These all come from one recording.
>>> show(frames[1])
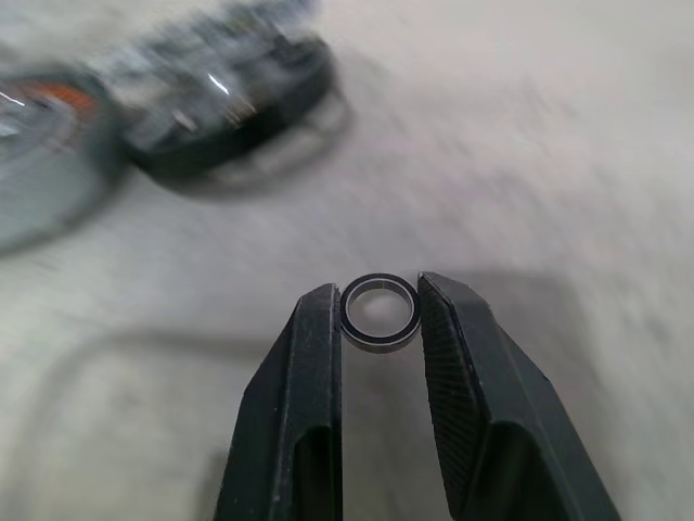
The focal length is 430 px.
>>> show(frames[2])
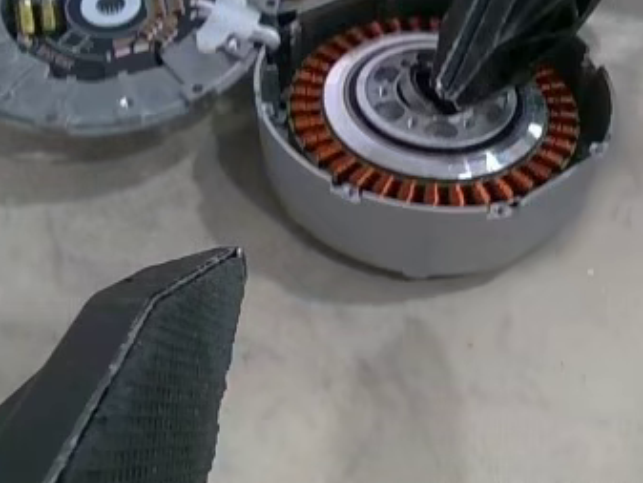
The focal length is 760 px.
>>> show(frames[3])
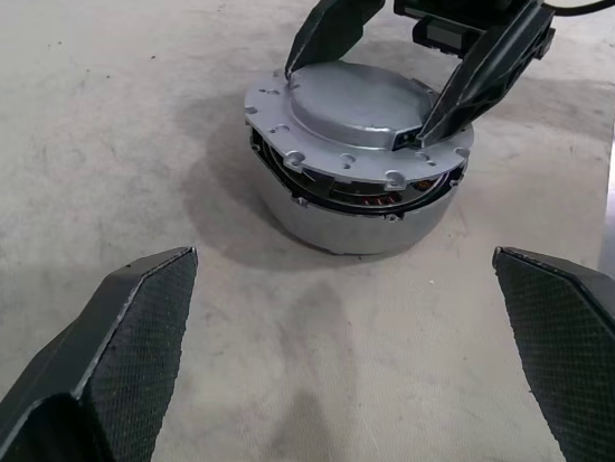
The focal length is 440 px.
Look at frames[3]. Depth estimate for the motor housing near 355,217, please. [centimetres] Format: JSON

{"answer_cm": 16.8}

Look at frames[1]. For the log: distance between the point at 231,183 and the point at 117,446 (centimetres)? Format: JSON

{"answer_cm": 9.7}

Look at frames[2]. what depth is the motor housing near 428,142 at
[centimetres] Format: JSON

{"answer_cm": 19.2}

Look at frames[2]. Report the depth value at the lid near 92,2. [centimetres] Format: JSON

{"answer_cm": 21.7}

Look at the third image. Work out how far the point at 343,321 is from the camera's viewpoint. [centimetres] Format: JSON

{"answer_cm": 17.3}

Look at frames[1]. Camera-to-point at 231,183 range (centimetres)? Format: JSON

{"answer_cm": 16.5}

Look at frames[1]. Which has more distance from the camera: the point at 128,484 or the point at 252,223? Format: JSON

{"answer": "point at 252,223"}

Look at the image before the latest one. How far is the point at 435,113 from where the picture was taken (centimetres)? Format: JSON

{"answer_cm": 19.7}

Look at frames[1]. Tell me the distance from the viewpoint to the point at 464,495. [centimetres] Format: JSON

{"answer_cm": 6.5}

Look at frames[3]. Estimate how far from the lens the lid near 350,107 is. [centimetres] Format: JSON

{"answer_cm": 17.4}

